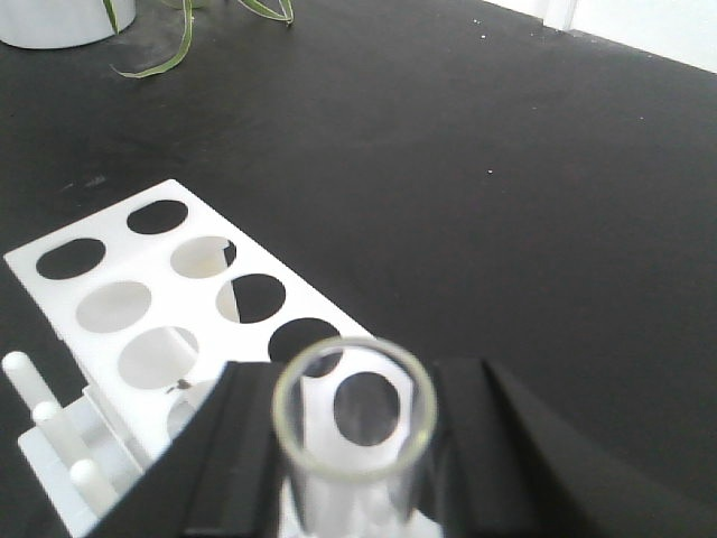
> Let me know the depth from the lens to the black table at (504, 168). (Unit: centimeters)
41.9
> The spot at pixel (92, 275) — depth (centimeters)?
19.9
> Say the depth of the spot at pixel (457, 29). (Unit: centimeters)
60.6
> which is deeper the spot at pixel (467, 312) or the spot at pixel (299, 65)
spot at pixel (299, 65)
